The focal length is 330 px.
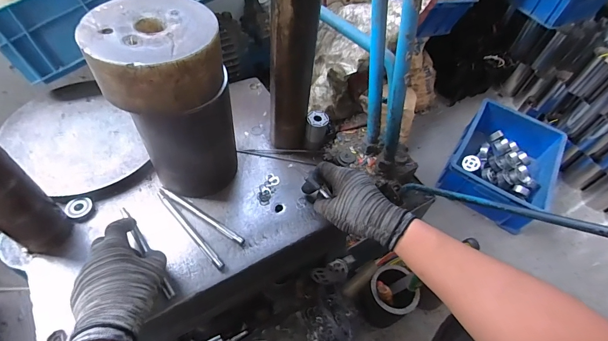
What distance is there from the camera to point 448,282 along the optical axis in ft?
1.287

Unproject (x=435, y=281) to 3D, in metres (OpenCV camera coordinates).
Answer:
(0.160, 0.136, 0.407)

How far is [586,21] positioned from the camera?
4.287ft

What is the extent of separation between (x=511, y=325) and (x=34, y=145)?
71.3 cm

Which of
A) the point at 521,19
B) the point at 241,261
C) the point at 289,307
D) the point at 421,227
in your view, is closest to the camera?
the point at 421,227

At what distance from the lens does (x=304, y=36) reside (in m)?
0.434

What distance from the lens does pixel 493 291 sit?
35.8cm

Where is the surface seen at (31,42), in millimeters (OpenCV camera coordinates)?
(-452, -212, 554)

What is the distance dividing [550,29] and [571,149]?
0.488m

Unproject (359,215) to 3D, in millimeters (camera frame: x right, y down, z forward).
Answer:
(73, 59, 441)

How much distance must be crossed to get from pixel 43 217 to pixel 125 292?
18.1cm

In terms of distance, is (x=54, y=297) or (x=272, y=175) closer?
(x=54, y=297)

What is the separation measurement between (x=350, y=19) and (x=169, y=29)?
1.695 ft

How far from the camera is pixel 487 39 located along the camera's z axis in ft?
4.682

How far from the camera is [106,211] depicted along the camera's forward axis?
1.664ft

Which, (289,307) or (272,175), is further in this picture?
(289,307)

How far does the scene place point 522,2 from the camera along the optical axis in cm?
128.8

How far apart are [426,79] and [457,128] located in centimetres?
22.6

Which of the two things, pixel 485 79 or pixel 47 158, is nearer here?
pixel 47 158

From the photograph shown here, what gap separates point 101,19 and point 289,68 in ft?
0.750

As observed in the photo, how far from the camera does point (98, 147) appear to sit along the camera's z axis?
0.560 m

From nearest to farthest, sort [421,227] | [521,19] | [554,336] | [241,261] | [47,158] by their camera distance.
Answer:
1. [554,336]
2. [421,227]
3. [241,261]
4. [47,158]
5. [521,19]

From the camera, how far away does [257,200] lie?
542mm
